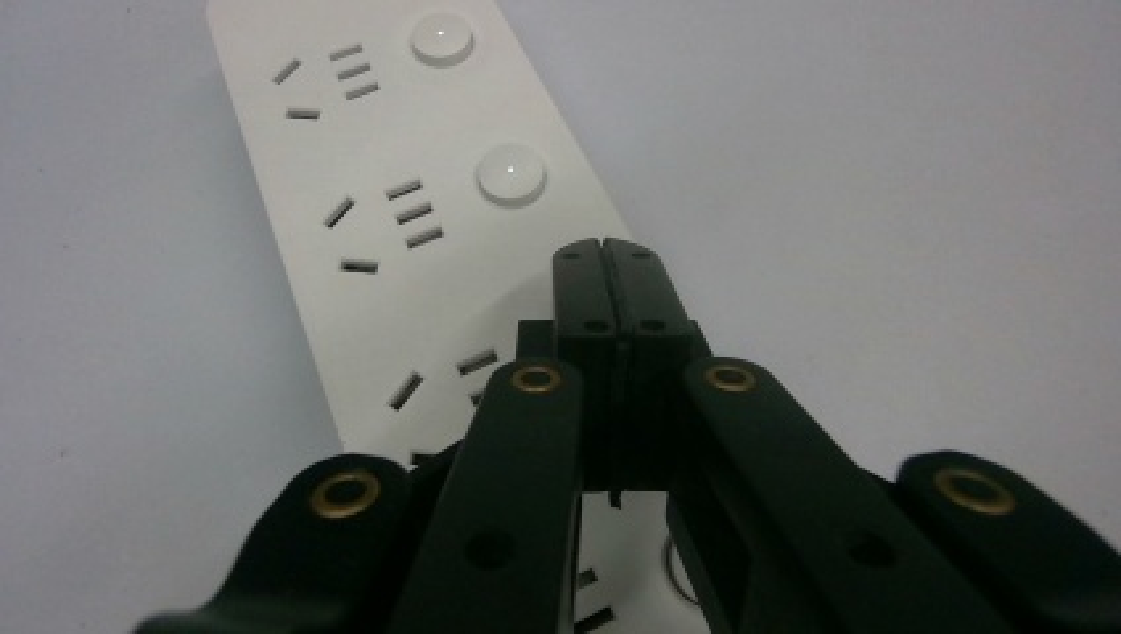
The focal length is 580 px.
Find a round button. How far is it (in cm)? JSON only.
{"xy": [442, 33], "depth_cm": 14.2}
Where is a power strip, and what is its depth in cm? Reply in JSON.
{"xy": [429, 183], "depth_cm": 12.6}
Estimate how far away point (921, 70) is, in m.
0.175
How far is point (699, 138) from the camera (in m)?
0.167
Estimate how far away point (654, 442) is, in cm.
8.5
